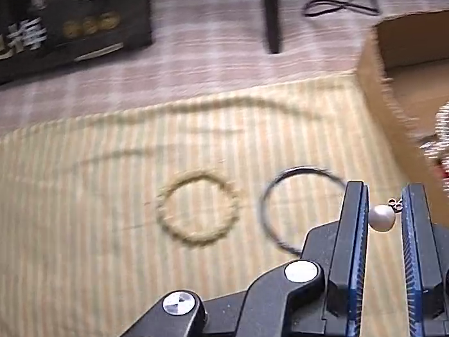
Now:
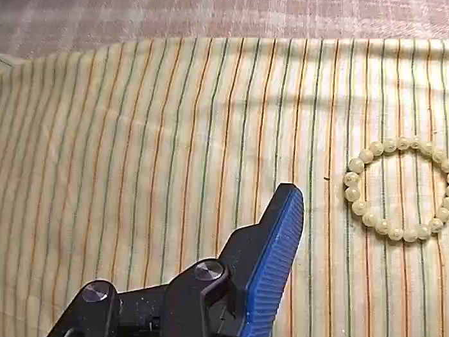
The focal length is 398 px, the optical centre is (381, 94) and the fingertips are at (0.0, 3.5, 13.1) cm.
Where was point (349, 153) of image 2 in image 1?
[160, 184]
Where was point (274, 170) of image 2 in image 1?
[114, 202]
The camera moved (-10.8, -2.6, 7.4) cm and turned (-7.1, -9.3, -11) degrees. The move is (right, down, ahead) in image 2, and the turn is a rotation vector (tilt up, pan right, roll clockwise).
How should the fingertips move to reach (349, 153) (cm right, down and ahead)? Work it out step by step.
Match in image 1: (160, 184)
Lens distortion: too large to triangulate
Depth ≈ 20.8 cm
Right of the camera = (x - centre x) · depth / focal length = (349 - 381) · 20.8 / 398 = -1.7 cm
Down from the camera = (y - centre y) · depth / focal length = (153 - 94) · 20.8 / 398 = 3.1 cm
From the fingertips = (right, down, depth) - fingertips = (-1.7, 3.1, 20.8) - (0.0, 3.5, 13.1) = (-1.7, -0.4, 7.7) cm
Is that point where the fingertips would close? no
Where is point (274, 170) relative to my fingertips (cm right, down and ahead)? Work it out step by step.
Match in image 1: (114, 202)
Lens distortion: too large to triangulate
Depth ≈ 19.5 cm
Right of the camera ≈ -5.4 cm
Down from the camera ≈ 3.9 cm
From the fingertips = (right, down, depth) - fingertips = (-5.4, 3.9, 19.5) - (0.0, 3.5, 13.1) = (-5.4, 0.4, 6.4) cm
Is that point where the fingertips would close? no
